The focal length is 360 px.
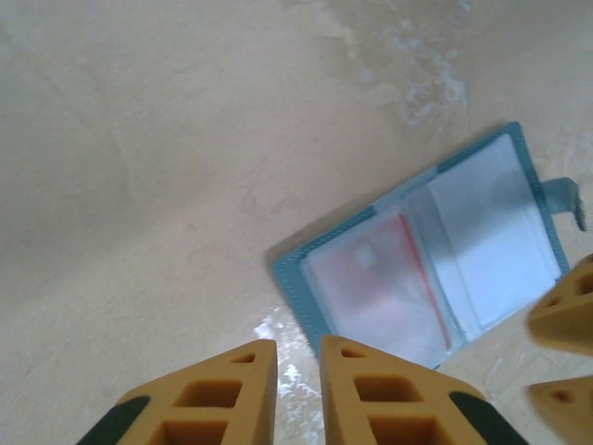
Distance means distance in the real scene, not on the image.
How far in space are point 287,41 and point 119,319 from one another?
0.472 feet

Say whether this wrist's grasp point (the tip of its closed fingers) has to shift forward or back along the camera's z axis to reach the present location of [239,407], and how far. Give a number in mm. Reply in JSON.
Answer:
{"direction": "back", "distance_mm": 32}

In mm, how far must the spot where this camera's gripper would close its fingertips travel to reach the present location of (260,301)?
80

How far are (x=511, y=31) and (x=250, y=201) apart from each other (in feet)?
0.568

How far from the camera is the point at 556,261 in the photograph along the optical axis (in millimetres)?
217

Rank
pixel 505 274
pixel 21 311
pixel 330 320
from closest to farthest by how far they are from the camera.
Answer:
pixel 21 311
pixel 330 320
pixel 505 274

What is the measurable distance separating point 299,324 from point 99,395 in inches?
3.70

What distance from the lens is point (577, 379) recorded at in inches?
4.56

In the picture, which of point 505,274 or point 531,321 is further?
point 505,274

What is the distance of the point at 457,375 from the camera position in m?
0.212

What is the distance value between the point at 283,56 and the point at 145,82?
2.43 inches

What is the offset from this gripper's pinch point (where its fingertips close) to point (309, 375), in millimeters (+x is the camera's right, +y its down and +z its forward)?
(8, 45, 90)

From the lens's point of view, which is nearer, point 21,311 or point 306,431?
point 21,311

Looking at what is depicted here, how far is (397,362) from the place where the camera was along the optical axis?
7.5 centimetres

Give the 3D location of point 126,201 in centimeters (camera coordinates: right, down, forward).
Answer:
(-7.0, -0.8, 15.1)

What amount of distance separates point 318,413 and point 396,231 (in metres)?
0.103

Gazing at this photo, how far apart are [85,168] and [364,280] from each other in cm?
13.5

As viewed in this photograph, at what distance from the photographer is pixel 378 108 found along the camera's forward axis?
180mm

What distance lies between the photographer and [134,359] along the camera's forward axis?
159 mm

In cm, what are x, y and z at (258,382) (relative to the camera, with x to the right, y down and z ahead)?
(-0.6, 3.1, 6.9)

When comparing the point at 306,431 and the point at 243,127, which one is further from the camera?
the point at 306,431

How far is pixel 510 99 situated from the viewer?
0.664ft

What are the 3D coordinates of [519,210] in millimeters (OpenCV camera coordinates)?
(130, -5, 206)

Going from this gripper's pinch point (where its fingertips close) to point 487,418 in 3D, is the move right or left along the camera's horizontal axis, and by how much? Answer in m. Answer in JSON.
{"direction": "right", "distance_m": 0.030}

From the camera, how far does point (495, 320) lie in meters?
0.210

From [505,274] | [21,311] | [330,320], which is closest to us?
[21,311]

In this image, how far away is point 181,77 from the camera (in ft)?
0.500
